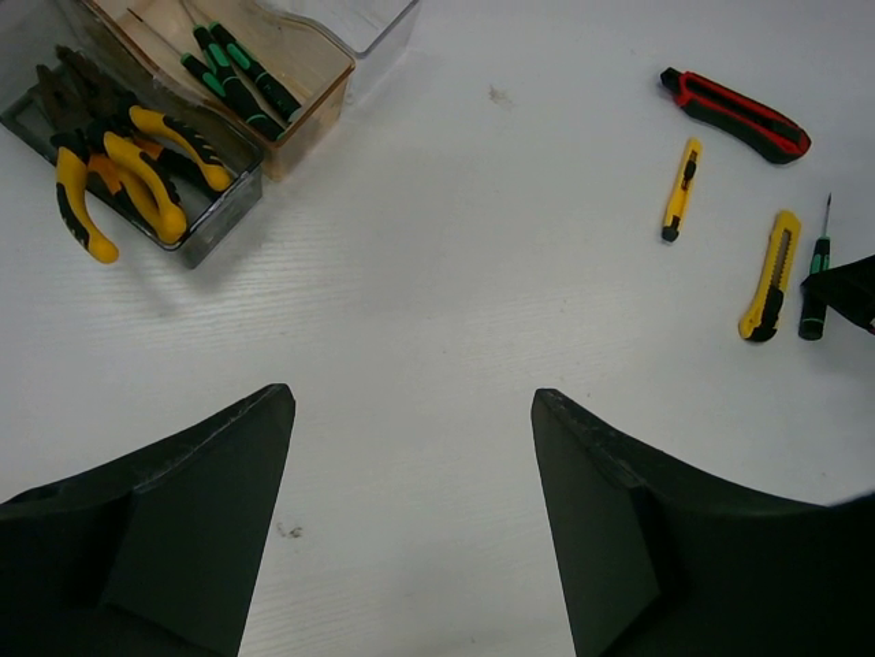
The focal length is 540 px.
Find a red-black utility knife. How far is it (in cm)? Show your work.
Location: (734, 115)
Opposite edges: (661, 72), (804, 154)
Span in pixels = √((804 - 661)² + (154 - 72)²) = 165 px
Physical span ≈ 15.0 cm
Distance = focal length × physical span / span in pixels = 540 × 15.0 / 165 = 49.1 cm
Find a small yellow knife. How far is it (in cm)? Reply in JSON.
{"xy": [680, 186], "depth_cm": 44.9}
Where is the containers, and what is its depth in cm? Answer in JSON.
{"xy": [207, 233], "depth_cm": 31.6}
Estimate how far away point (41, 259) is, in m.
0.33
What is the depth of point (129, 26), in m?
0.35
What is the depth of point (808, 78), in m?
0.50
